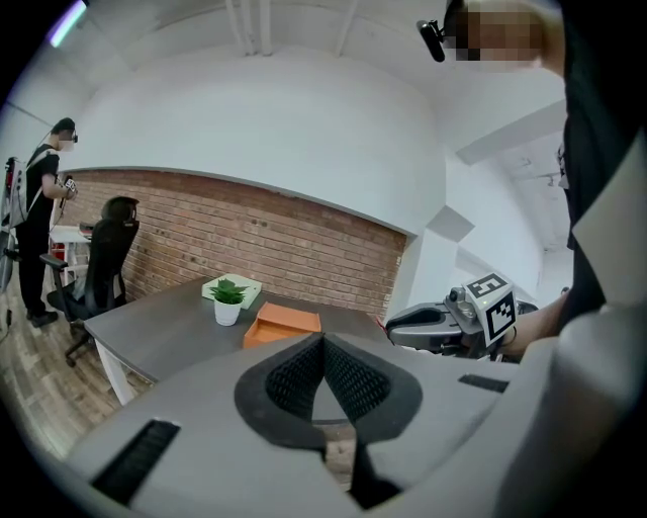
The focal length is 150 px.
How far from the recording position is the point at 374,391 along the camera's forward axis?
0.181ft

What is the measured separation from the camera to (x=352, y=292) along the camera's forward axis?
44.24 inches

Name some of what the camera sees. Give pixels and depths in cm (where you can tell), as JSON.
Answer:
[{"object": "orange box", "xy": [282, 325], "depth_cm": 54.0}, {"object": "person", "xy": [42, 218]}]

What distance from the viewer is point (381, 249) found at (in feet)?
3.760

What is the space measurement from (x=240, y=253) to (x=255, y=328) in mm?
628

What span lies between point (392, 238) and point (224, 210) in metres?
1.268

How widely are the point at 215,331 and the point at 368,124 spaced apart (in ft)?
4.975

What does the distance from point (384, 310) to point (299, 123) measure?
154.0 centimetres

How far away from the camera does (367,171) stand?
92.8cm

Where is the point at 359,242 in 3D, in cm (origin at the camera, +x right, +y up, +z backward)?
(26.2, 12.3, -110.8)

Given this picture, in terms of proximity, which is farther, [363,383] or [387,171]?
[387,171]

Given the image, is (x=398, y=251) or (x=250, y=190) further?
(x=398, y=251)

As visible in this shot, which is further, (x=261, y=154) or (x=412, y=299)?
(x=412, y=299)

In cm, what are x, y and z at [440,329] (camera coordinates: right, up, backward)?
(16.3, -9.9, -17.3)

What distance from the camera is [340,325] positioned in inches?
31.88

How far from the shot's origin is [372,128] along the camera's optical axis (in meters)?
0.908

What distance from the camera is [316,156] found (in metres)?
0.868

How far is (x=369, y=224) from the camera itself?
1114 mm
